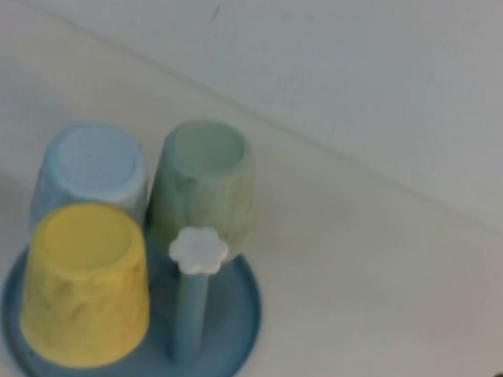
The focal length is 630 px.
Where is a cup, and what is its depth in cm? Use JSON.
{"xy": [84, 305], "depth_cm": 34.2}
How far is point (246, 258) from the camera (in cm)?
51.9
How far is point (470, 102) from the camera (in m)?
0.519
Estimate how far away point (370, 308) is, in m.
0.516
